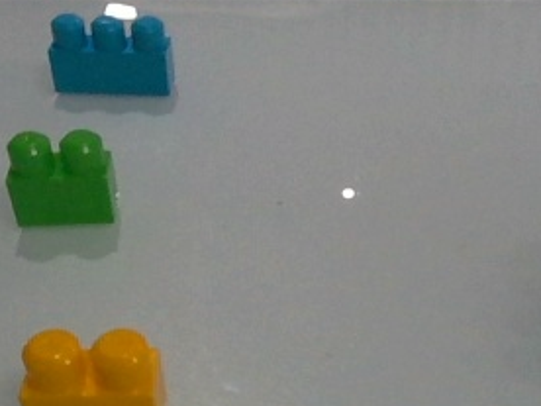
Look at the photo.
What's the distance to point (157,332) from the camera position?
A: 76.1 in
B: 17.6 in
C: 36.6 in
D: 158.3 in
B
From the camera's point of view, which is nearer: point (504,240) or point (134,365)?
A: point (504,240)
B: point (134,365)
B
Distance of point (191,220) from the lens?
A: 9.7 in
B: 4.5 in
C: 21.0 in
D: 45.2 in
C
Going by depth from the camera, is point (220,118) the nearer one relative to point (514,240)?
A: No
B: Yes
A
